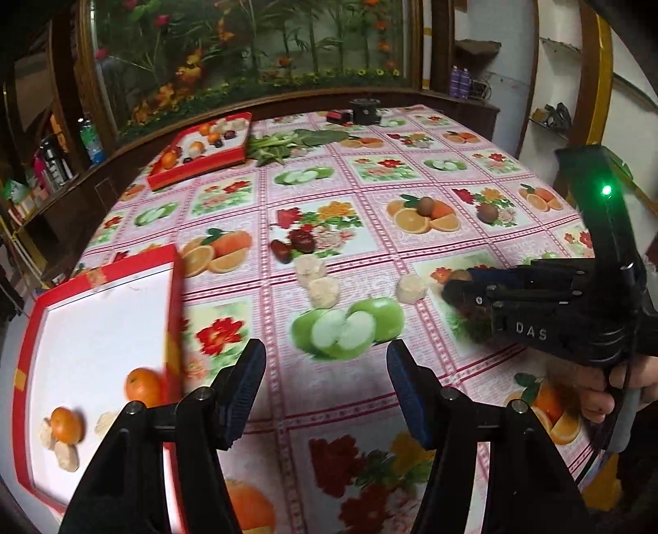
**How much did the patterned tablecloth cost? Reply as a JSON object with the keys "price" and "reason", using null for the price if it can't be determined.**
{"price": null, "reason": "The photo shows no price for the tablecloth, so its cost can't be told."}

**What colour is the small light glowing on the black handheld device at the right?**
Bright green

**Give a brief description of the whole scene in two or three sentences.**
A table covered with a fruit-and-flower patterned cloth holds two shallow trays, some small orange fruits, leafy greens and several pale lumps. Black gripper fingers reach in from the bottom edge, and a hand holds another black device at the right. Behind the table are a planted display behind glass and some shelves.

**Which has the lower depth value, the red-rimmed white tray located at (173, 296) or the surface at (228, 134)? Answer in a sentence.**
For the red-rimmed white tray located at (173, 296) versus the surface at (228, 134), closer to the camera is the red-rimmed white tray located at (173, 296).

